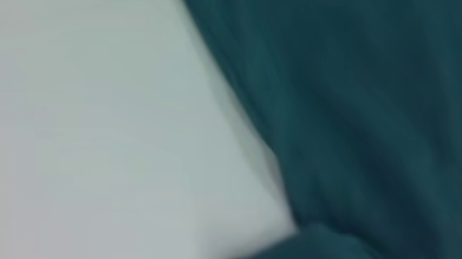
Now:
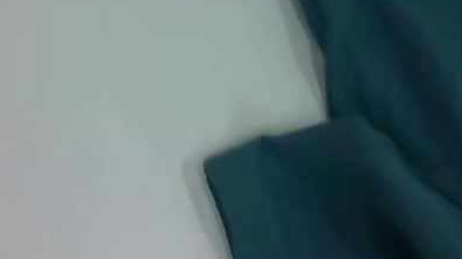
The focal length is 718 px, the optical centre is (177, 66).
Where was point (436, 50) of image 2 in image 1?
[383, 131]
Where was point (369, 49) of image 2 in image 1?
[318, 145]
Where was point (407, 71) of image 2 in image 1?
[359, 160]
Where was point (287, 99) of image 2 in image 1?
[250, 214]
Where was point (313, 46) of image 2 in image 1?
[265, 152]
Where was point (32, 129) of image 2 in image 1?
out of view
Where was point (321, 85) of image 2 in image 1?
[281, 191]
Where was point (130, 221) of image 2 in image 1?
out of view
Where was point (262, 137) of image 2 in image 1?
out of view
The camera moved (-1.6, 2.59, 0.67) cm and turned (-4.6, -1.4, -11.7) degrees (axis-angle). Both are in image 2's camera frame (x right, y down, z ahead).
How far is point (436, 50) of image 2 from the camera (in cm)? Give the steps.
In image 1: (383, 131)
Lens distortion: small
Without the rotation = (383, 131) rotated by (4.6, 1.4, 11.7) degrees = (389, 116)
Parallax in y = 116 − 50 = 66 px
Pixels from centre = 116 − 66 = 50 px
Depth = (focal length × move down − pixels from centre × move ahead) ÷ parallax = (718 × 2.59 − 50 × 0.67) ÷ 66 = (1859.62 − 33.5) ÷ 66 = 1826.12 ÷ 66 = 27.7 cm
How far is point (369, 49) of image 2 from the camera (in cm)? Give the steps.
In image 1: (318, 145)
Lens distortion: small
Without the rotation = (318, 145) rotated by (4.6, 1.4, 11.7) degrees = (322, 116)
Parallax in y = 116 − 49 = 67 px
Pixels from centre = 116 − 66 = 50 px
Depth = (focal length × move down − pixels from centre × move ahead) ÷ parallax = (718 × 2.59 − 50 × 0.67) ÷ 67 = (1859.62 − 33.5) ÷ 67 = 1826.12 ÷ 67 = 27.3 cm
